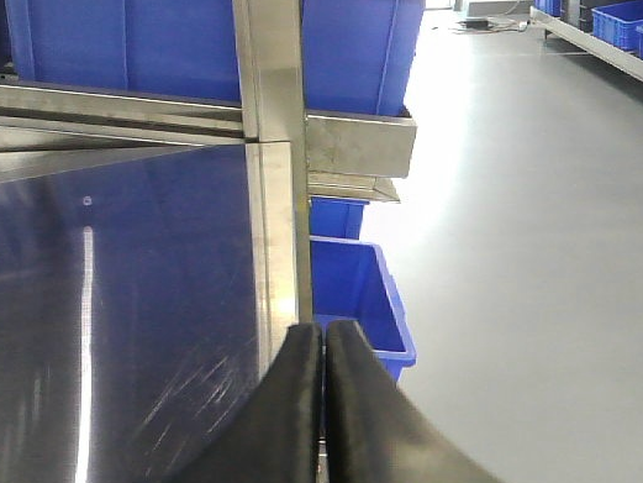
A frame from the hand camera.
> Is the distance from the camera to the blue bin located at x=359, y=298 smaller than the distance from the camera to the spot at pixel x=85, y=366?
No
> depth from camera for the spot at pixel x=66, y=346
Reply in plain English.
Along the camera's viewing axis, the spot at pixel x=66, y=346 is 35.4 cm out.
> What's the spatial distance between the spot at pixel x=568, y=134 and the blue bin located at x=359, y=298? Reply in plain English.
The blue bin located at x=359, y=298 lies at a distance from the spot at pixel x=568, y=134 of about 188.3 cm.
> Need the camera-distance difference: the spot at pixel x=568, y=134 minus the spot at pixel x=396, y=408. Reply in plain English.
Measured from the camera, the spot at pixel x=568, y=134 sits behind the spot at pixel x=396, y=408 by 265.8 cm.
